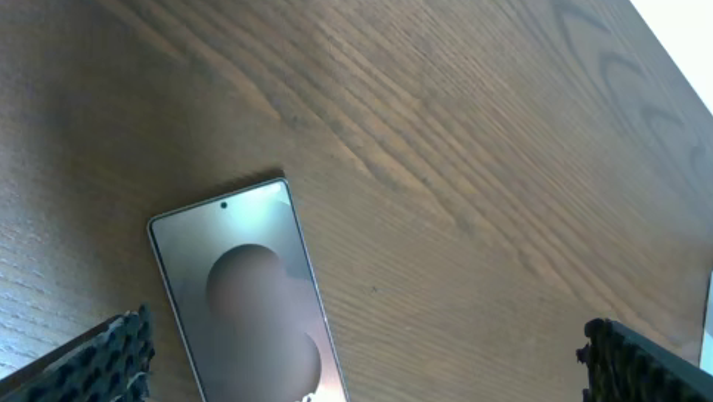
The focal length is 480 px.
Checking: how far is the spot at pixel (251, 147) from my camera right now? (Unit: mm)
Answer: 276 mm
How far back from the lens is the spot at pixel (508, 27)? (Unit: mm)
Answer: 408 mm
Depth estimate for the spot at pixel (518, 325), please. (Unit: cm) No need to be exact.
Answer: 41 cm
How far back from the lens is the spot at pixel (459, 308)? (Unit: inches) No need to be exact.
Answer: 15 in
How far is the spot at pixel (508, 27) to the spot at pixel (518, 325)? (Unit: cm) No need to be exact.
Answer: 26 cm
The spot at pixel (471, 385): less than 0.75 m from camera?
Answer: Yes
